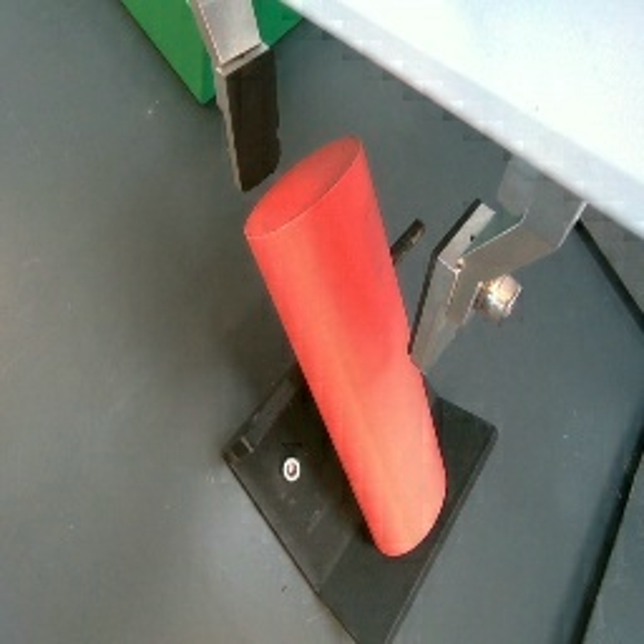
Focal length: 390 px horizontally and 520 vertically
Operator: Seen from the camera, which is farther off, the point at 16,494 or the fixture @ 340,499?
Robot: fixture @ 340,499
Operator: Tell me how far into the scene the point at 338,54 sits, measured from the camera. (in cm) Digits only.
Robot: 30.6
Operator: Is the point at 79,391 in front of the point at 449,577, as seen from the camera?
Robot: Yes
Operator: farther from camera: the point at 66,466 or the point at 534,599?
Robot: point at 534,599
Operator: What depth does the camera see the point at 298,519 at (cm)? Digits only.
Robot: 21.2
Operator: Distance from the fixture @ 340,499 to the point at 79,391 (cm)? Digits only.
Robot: 14.6
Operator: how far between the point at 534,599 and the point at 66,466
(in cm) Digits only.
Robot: 28.8
